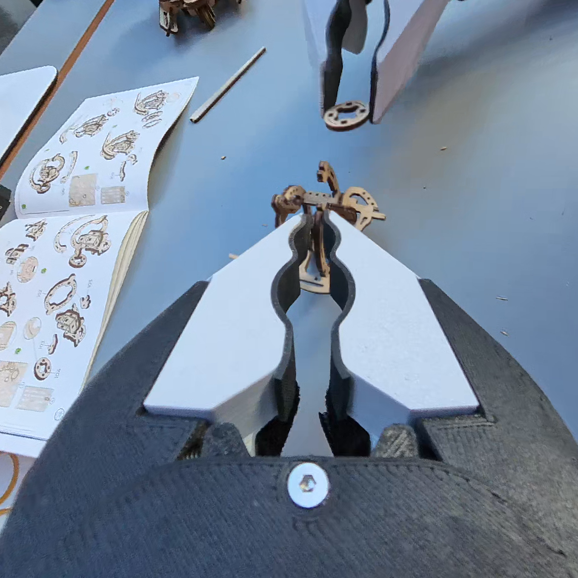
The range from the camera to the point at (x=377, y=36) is 250mm.
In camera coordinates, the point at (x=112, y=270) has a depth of 243mm.
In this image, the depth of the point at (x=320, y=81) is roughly 150mm.
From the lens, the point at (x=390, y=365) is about 73mm away.
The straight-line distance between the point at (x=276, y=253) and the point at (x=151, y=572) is 75mm.
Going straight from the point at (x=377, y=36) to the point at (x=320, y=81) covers 158mm.
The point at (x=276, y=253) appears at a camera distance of 107mm.
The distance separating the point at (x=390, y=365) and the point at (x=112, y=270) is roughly 221mm.
